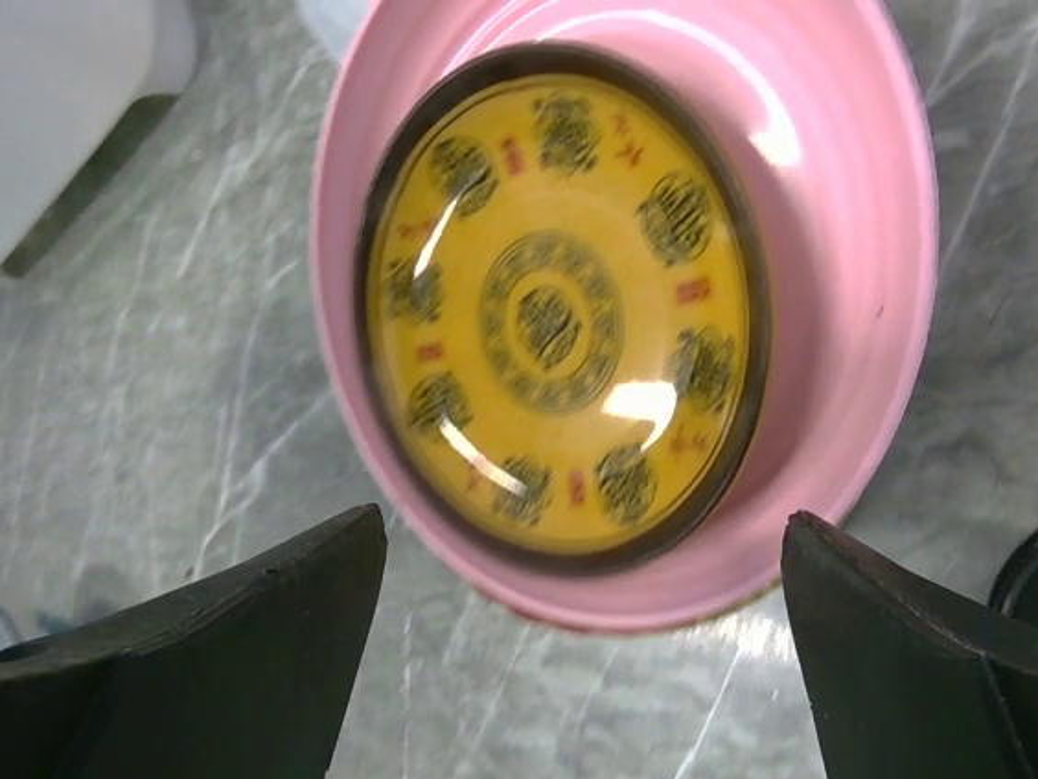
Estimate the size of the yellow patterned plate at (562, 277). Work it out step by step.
True span ≈ 14.6 cm
Edge pixels: (563, 45), (563, 568)
Apparent span = 568 - 45 = 523 px
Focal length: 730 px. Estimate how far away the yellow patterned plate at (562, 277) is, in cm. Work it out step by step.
Distance = focal length * true span / apparent span = 730 * 14.6 / 523 = 20.4 cm
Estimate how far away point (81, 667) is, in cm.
6.8
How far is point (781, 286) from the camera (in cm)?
17.5
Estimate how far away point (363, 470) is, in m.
0.325
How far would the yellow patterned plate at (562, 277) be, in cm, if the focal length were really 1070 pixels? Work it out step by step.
Distance = focal length * true span / apparent span = 1070 * 14.6 / 523 = 29.9 cm
